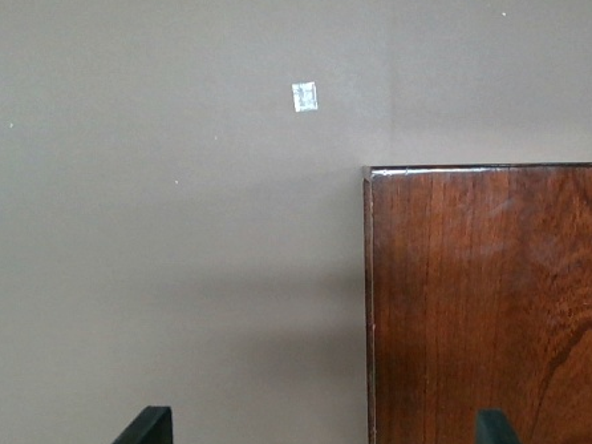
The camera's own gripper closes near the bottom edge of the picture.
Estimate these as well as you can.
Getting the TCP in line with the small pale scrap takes 0.05 metres left and 0.18 metres up.
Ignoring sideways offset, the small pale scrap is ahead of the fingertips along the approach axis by 0.40 metres.
